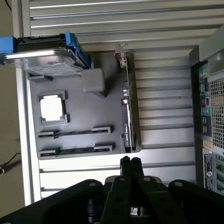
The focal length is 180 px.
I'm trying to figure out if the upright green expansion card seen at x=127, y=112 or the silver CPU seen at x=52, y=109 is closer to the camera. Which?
The upright green expansion card.
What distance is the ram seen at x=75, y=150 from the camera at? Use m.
0.37 metres.
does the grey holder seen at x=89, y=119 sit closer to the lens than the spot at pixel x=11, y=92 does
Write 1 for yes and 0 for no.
1
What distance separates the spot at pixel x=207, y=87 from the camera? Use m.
0.32 metres.
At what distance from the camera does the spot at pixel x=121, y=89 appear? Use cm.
37 centimetres.
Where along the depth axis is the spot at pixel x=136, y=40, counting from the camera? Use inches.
15 inches.
